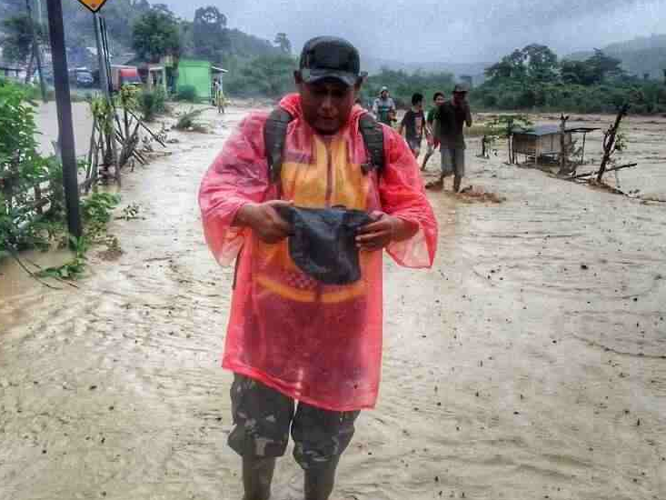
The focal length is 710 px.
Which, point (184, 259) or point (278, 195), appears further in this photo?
point (184, 259)

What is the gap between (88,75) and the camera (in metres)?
53.6

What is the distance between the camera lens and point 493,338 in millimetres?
5099

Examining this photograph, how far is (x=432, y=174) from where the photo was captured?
44.8 ft

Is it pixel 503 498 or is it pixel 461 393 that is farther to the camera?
pixel 461 393

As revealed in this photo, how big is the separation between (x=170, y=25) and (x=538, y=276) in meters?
56.5

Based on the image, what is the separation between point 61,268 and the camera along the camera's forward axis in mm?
5906

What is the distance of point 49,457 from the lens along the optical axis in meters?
3.21

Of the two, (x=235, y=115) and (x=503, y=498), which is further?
(x=235, y=115)

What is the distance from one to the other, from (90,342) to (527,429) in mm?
2763

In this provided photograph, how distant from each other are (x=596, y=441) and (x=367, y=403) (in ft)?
5.82

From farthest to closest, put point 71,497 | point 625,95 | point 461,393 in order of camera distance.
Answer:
point 625,95, point 461,393, point 71,497

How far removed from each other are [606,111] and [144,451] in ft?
137

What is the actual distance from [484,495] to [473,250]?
189 inches

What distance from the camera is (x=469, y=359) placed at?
4.70m

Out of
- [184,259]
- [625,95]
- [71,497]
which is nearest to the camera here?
[71,497]

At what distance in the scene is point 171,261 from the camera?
265 inches

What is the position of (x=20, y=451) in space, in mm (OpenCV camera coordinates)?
(-1407, 907, 3261)

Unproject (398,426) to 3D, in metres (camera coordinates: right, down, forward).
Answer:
(0.34, 0.93, 3.72)

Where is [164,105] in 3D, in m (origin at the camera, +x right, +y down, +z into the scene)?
(-7.17, -6.13, 30.39)

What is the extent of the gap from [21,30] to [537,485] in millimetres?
51557

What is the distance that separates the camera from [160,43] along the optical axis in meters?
56.6

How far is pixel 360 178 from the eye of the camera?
7.62 ft
